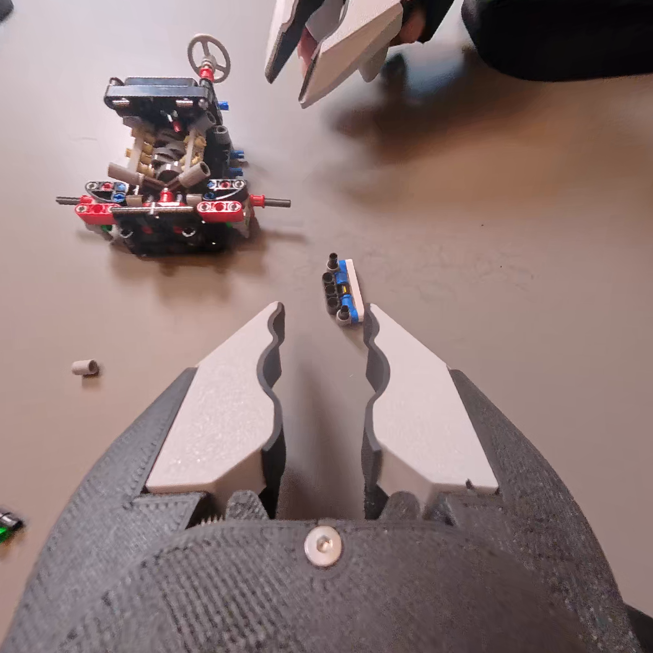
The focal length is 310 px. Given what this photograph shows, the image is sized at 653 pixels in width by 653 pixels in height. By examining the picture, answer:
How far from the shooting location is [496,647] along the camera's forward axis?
39 millimetres

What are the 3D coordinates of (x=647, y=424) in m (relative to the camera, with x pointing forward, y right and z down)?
(0.160, 0.166, 0.051)

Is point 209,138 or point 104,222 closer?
point 104,222

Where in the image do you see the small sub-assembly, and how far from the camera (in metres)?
(342, 292), 0.176 metres

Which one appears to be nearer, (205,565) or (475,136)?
(205,565)

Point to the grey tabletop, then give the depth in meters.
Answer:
(515, 326), 0.178 meters

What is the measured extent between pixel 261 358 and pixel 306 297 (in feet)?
0.288

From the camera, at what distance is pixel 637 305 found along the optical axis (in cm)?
18.5

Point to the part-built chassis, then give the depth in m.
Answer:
(173, 175), 0.171 m

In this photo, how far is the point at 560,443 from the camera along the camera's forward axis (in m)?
0.155

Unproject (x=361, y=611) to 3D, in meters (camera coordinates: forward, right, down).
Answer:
(0.042, 0.005, 0.040)

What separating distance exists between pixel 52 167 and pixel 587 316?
35.0 centimetres

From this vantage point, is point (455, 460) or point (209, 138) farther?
point (209, 138)

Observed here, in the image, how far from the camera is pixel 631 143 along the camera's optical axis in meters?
0.233

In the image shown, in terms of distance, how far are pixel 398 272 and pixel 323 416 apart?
0.314ft

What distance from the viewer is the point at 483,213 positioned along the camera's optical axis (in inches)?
8.12

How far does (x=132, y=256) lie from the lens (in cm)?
18.6

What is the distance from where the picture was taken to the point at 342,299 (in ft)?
0.567

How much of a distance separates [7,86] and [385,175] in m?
0.287

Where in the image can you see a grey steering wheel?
(209, 52)

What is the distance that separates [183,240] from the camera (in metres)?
0.173
